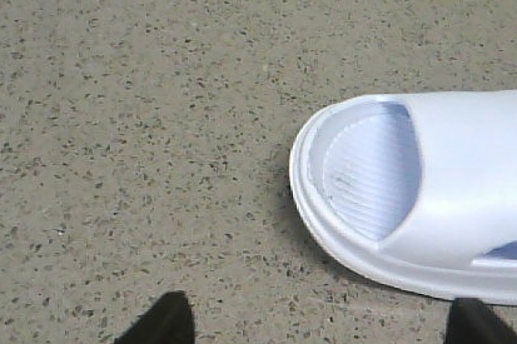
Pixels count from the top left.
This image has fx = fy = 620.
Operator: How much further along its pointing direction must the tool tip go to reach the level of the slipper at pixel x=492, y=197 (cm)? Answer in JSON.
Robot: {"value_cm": 11.9}
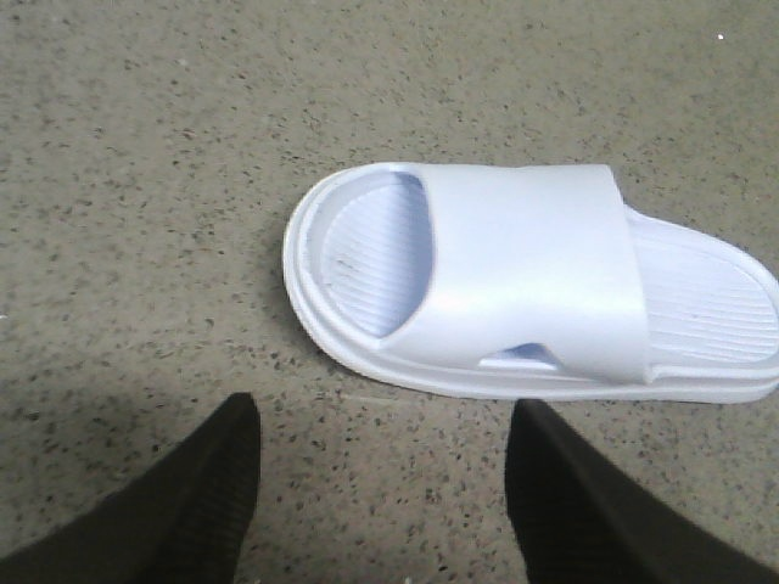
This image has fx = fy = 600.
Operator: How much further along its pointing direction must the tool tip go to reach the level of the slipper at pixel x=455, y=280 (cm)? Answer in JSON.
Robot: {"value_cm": 9.5}
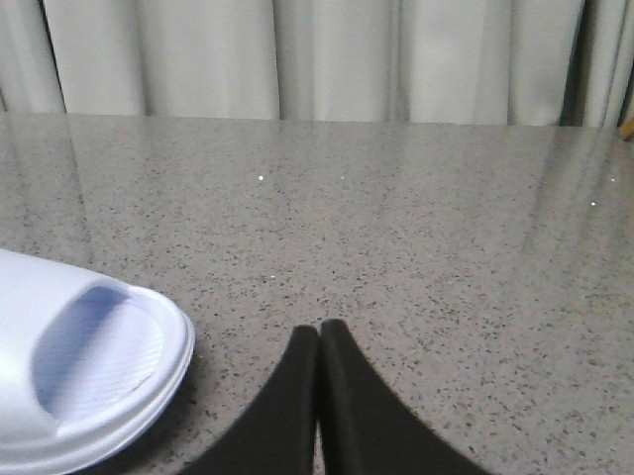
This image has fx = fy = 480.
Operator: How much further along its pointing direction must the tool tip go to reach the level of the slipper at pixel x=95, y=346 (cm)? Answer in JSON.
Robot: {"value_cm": 7.5}
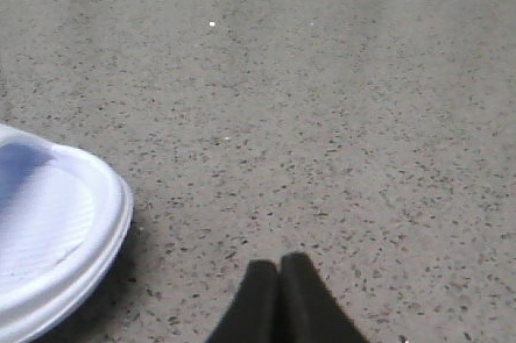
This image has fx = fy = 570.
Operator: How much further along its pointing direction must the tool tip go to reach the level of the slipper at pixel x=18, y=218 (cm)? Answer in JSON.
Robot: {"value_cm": 7.7}
